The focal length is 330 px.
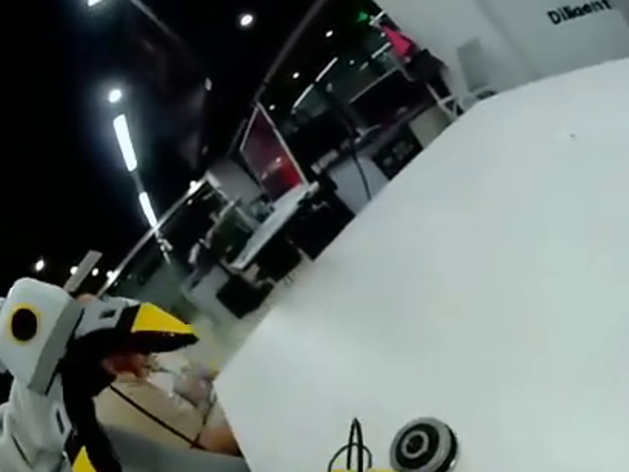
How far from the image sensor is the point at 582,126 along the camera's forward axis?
361mm

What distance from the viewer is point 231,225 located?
3763mm

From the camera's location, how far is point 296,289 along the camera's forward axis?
631 mm

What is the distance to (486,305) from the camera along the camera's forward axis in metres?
0.236

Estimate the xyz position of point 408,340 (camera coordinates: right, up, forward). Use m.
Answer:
(0.084, -0.093, 0.273)

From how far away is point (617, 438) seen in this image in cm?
8.1

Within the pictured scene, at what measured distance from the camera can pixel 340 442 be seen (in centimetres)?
22.4

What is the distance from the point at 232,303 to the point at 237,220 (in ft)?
3.268

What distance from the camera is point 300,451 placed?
0.246 m

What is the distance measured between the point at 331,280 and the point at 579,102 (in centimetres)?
60.1

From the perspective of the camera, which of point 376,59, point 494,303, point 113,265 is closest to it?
point 494,303

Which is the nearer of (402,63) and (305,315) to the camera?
(305,315)

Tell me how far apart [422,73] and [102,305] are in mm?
2547

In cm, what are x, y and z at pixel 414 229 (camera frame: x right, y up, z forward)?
(14.6, 1.2, 46.6)

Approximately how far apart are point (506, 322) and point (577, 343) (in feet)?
0.209

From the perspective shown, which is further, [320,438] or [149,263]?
[149,263]

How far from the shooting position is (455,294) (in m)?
0.278

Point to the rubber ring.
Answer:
[357,446]
